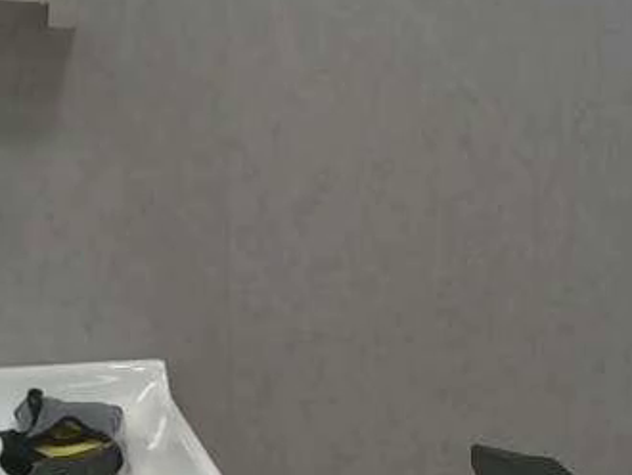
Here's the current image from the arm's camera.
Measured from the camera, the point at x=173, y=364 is 84.2 cm away.
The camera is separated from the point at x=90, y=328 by 81.0 cm.
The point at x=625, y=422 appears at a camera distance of 104.6 cm.
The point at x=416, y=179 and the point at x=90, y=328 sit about 42.9 cm from each other.
